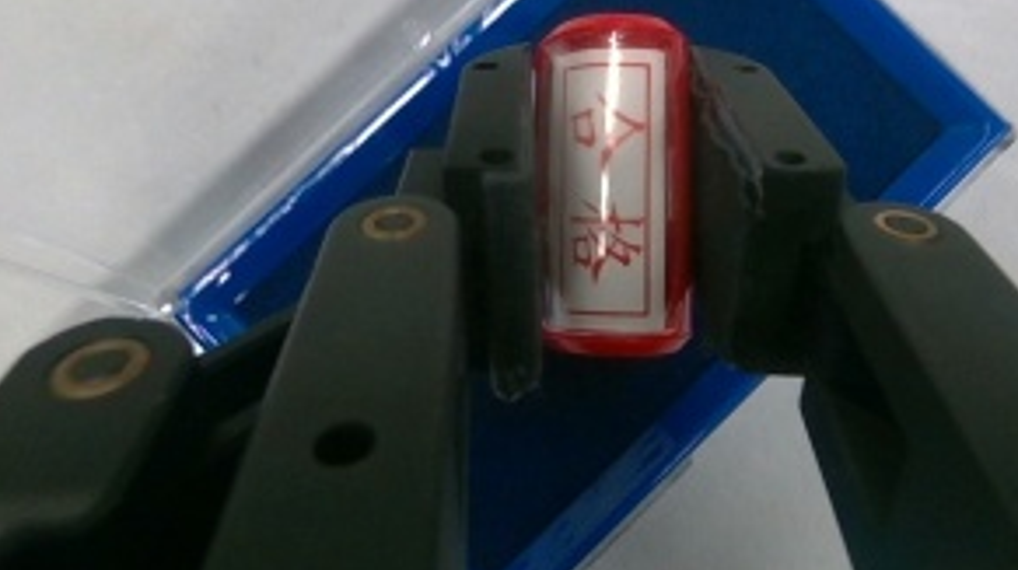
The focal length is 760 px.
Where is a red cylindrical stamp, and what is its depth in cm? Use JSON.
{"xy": [610, 57], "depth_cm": 9.8}
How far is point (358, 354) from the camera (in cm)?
6.3
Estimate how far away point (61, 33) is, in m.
0.15
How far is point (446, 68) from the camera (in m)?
0.14
